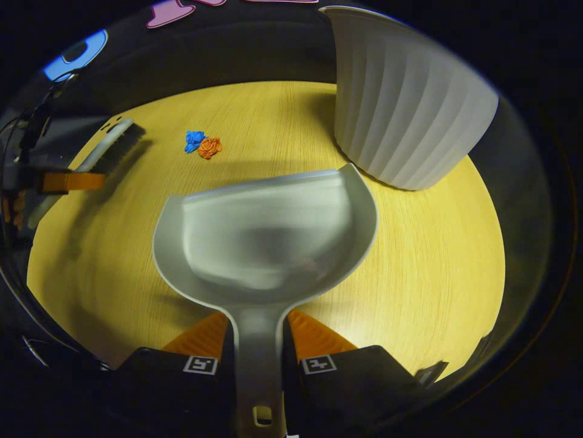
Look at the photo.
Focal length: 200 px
- Tell me the distance between the camera and point (185, 323).
- ~6.0 inches.
- Farther one, point (212, 354) or point (371, 93)?
- Point (371, 93).
- From the camera, how far is point (144, 100)?
- ~14.2 inches.
